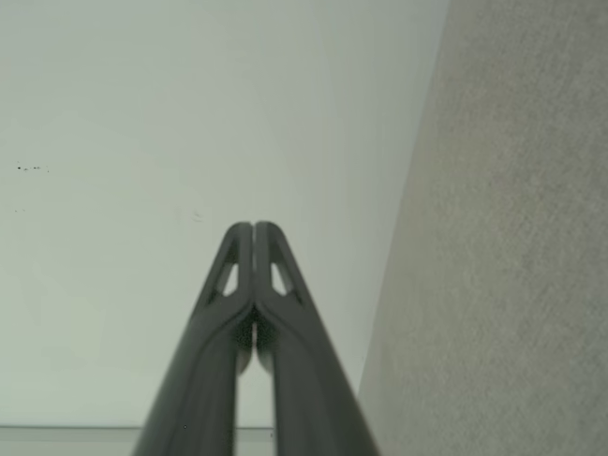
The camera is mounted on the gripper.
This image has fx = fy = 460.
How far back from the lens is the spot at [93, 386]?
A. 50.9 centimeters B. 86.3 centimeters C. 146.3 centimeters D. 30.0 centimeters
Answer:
B
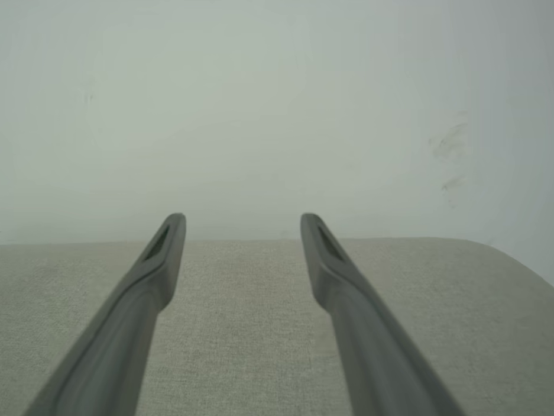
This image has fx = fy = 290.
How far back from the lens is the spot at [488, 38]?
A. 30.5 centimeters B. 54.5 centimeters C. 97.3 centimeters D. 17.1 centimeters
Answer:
B
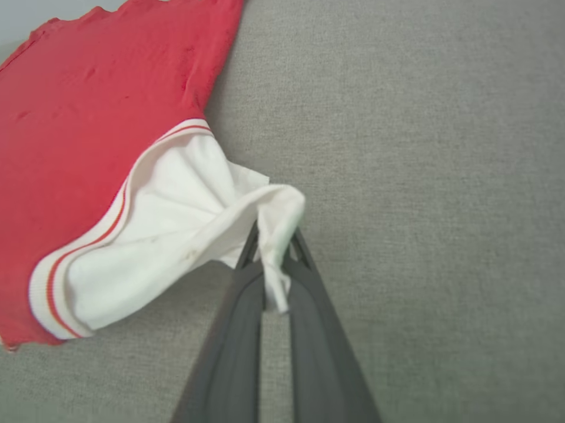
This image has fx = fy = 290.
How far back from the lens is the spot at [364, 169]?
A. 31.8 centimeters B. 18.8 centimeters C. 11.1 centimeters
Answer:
B
